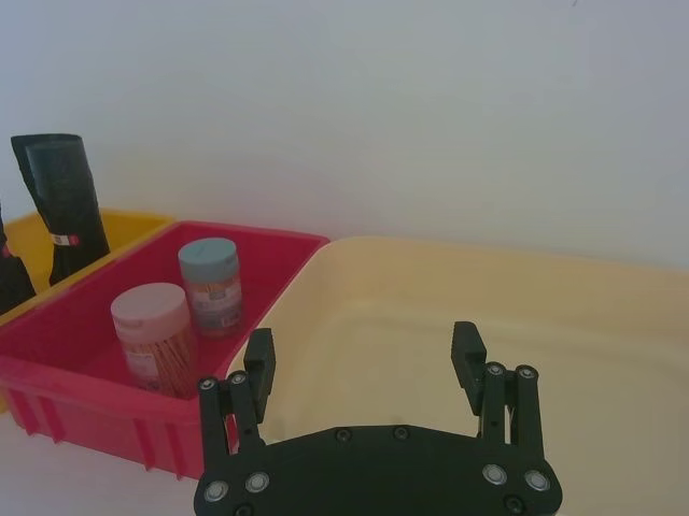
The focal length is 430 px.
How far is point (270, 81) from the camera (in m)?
0.41
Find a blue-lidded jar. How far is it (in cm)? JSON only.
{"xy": [209, 262], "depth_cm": 35.0}
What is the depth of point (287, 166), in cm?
44.4
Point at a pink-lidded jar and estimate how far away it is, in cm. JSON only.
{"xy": [152, 317], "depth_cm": 28.0}
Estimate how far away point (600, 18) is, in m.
0.31
